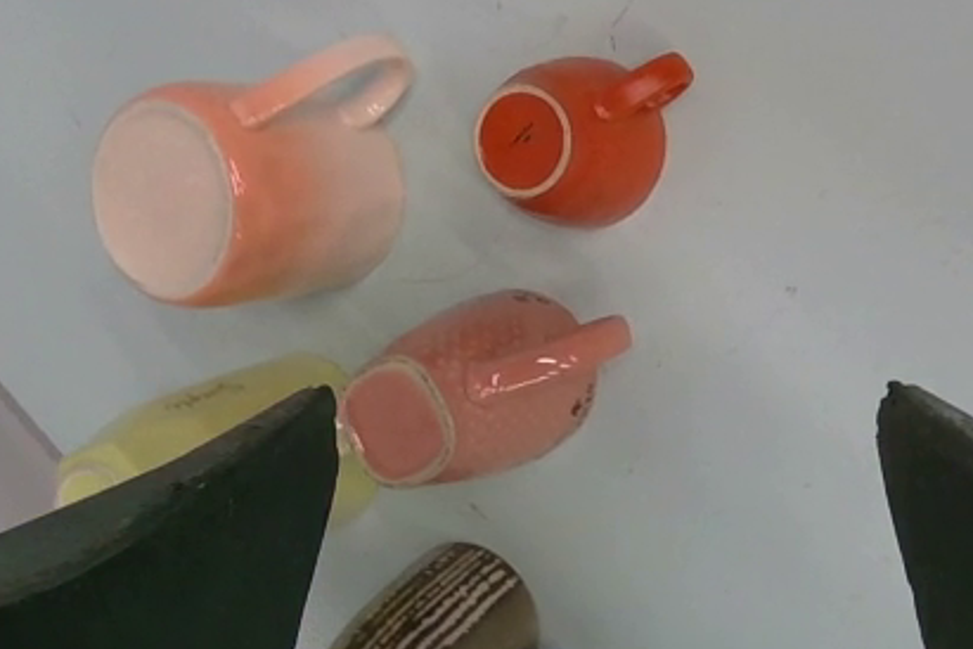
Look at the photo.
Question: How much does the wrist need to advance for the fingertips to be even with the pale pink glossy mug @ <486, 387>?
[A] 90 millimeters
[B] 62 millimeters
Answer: A

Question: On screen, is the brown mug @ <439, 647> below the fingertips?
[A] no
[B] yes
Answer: B

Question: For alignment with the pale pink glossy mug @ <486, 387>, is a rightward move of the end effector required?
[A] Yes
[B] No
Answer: B

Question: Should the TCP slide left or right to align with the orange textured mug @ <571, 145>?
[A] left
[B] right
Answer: A

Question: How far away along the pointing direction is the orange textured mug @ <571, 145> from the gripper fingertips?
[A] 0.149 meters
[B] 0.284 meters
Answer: A

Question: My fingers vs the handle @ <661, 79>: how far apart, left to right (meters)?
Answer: right 0.017 meters

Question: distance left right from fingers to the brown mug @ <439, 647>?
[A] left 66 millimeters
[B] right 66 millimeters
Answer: A

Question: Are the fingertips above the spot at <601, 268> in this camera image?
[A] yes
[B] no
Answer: B

